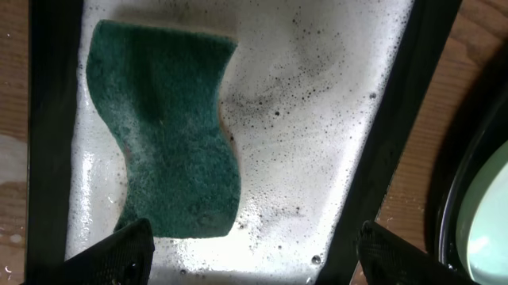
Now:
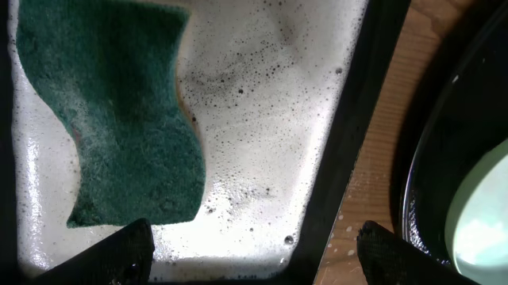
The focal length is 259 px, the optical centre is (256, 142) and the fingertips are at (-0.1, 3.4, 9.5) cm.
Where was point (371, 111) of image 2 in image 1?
[406, 135]
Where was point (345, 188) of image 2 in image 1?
[378, 211]
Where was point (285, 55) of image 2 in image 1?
[321, 80]
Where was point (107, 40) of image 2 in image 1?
[163, 67]
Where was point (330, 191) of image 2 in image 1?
[361, 212]
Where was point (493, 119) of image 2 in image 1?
out of view
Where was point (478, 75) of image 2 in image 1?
out of view
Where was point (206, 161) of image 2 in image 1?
[241, 179]
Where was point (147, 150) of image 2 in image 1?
[190, 167]
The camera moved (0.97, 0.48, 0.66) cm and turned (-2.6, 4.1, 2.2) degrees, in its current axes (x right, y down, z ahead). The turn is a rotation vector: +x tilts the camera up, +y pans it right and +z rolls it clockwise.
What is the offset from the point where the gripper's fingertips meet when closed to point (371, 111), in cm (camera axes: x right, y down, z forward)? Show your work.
Same point in image 1: (406, 135)
Lens distortion: small
Without the rotation = (406, 135) rotated by (2.6, -4.1, -2.2) degrees = (382, 118)
Parallax in x = 382 - 371 = 11 px
Pixels from centre = 382 - 256 = 126 px
Depth = (focal length * move right - pixels from centre * move ahead) / parallax = (259 * 0.97 - 126 * 0.66) / 11 = (251.23 - 83.16) / 11 = 168.07 / 11 = 15.3 cm
Right of the camera = (x - centre x) * depth / focal length = (371 - 256) * 15.3 / 259 = 6.8 cm
Down from the camera = (y - centre y) * depth / focal length = (111 - 142) * 15.3 / 259 = -1.8 cm
Offset = (right, down, depth) - fingertips = (6.8, -1.8, 15.3) - (-0.1, 3.4, 9.5) = (6.9, -5.2, 5.8) cm
Between the fingers? no
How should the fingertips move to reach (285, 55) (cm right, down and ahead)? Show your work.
Same point in image 1: (321, 80)
Lens distortion: small
Without the rotation = (321, 80) rotated by (2.6, -4.1, -2.2) degrees = (300, 66)
Parallax in x = 300 - 285 = 15 px
Pixels from centre = 300 - 256 = 44 px
Depth = (focal length * move right - pixels from centre * move ahead) / parallax = (259 * 0.97 - 44 * 0.66) / 15 = (251.23 - 29.04) / 15 = 222.19 / 15 = 14.8 cm
Right of the camera = (x - centre x) * depth / focal length = (285 - 256) * 14.8 / 259 = 1.7 cm
Down from the camera = (y - centre y) * depth / focal length = (55 - 142) * 14.8 / 259 = -5.0 cm
Offset = (right, down, depth) - fingertips = (1.7, -5.0, 14.8) - (-0.1, 3.4, 9.5) = (1.8, -8.4, 5.3) cm
Between the fingers? no
